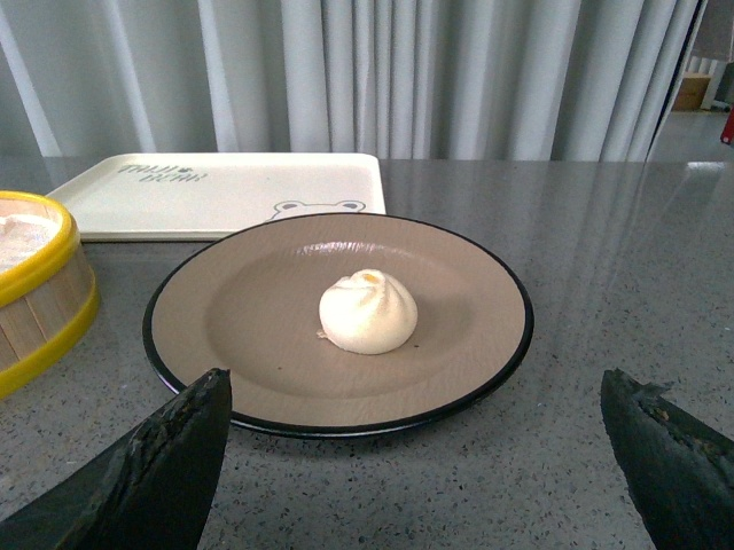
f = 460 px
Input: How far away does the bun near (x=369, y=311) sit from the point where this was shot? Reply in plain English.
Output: The range from the camera to the bun near (x=369, y=311) is 251mm.
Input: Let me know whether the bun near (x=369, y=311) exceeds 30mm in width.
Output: Yes
